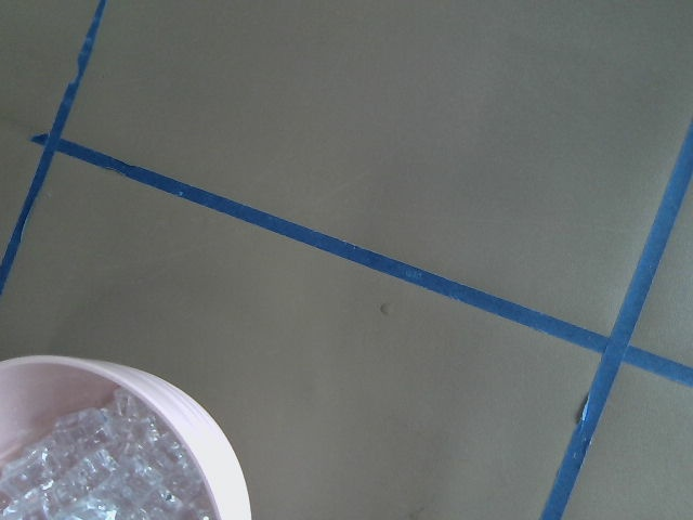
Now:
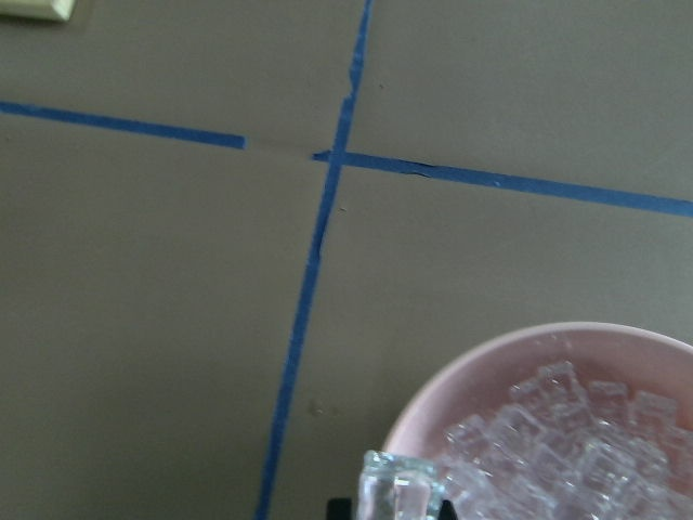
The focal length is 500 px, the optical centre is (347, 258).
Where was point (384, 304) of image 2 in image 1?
[65, 292]
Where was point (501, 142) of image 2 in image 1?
[194, 151]
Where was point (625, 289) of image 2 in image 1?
[265, 316]
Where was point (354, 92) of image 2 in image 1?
[79, 78]
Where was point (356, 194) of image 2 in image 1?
[61, 182]
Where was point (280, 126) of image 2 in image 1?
[11, 102]
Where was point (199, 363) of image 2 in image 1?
out of view
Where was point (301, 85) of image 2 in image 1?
[36, 63]
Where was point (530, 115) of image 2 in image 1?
[224, 128]
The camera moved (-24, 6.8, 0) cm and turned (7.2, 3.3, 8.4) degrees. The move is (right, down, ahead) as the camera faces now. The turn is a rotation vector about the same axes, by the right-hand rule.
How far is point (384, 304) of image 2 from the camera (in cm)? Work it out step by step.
In image 1: (65, 292)
Lens distortion: small
Corrected for the turn = (65, 292) rotated by (-7.2, -3.3, -8.4) degrees = (32, 404)
Disparity in x = 32 - 384 = -352 px
Pixels from centre = 32 - 347 = -315 px
Depth = (focal length × move right - pixels from centre × move ahead) / disparity = (500 × (-24) - (-315) × 0) / (-352) = (-12000 - 0) / (-352) = -12000 / (-352) = 34.1 cm
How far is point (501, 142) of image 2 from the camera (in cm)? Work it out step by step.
In image 1: (194, 151)
Lens distortion: small
Corrected for the turn = (194, 151) rotated by (-7.2, -3.3, -8.4) degrees = (155, 239)
Disparity in x = 155 - 501 = -346 px
Pixels from centre = 155 - 347 = -192 px
Depth = (focal length × move right - pixels from centre × move ahead) / disparity = (500 × (-24) - (-192) × 0) / (-346) = (-12000 - 0) / (-346) = -12000 / (-346) = 34.7 cm
